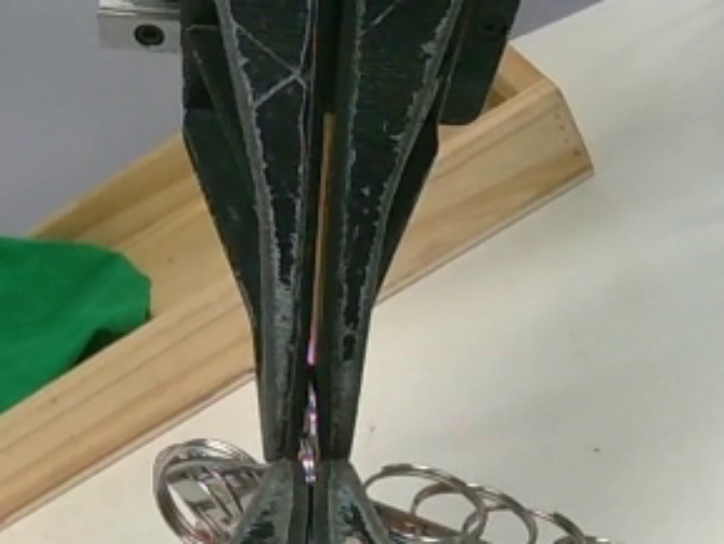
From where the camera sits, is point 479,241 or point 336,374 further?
point 479,241

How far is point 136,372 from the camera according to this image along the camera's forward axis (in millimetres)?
488

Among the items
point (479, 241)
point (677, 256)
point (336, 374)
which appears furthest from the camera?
point (479, 241)

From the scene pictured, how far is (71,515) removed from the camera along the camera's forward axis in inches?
19.44

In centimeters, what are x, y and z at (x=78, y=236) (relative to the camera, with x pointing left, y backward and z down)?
(19.8, -68.2, -2.4)

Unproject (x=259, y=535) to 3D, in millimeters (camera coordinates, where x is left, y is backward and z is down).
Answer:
(11, -107, 29)

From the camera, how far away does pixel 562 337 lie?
0.417m

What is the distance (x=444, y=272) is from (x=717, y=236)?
0.436ft

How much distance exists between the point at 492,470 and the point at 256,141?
0.263m

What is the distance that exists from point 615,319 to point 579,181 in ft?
0.353

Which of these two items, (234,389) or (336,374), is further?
(234,389)

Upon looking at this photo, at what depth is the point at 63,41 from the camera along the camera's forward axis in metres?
0.749

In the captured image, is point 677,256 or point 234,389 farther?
point 234,389

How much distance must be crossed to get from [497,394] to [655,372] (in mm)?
66

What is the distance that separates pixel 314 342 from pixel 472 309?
0.315m

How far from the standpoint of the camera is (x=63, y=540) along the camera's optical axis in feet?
1.572

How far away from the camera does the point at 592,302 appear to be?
425 mm

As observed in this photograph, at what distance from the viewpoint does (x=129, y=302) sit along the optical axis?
597 millimetres

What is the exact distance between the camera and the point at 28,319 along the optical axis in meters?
0.634

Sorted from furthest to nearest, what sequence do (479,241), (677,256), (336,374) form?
(479,241), (677,256), (336,374)

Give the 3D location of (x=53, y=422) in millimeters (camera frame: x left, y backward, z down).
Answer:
(158, -491, 77)

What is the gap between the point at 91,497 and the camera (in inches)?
19.55

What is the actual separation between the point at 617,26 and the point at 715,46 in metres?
0.081
